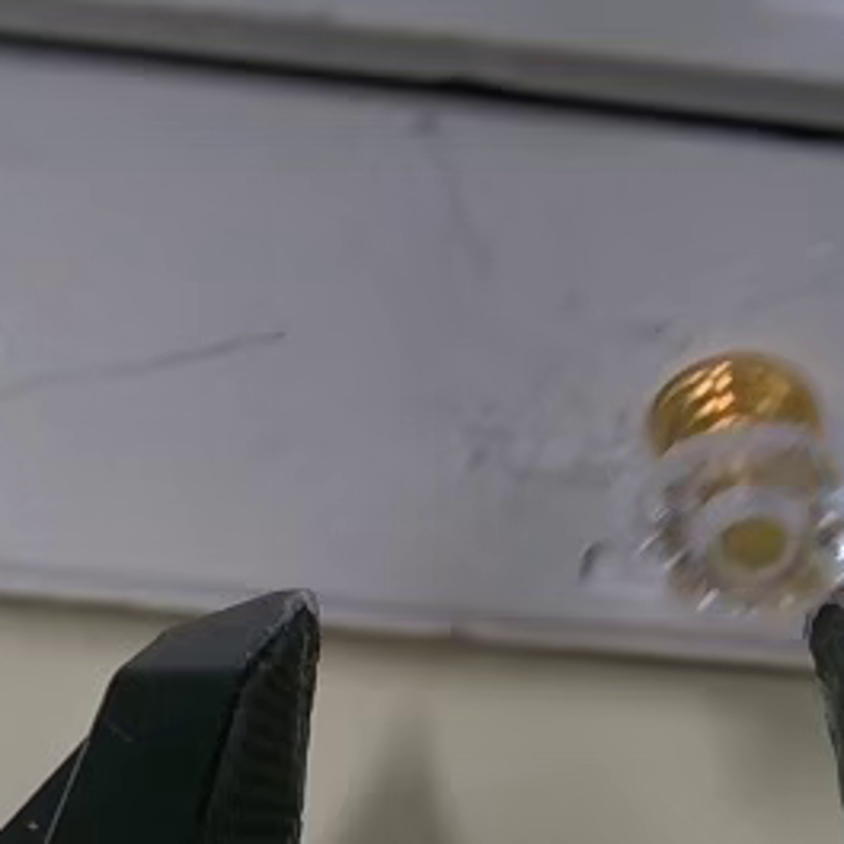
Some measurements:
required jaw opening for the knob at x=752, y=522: 0.6in.
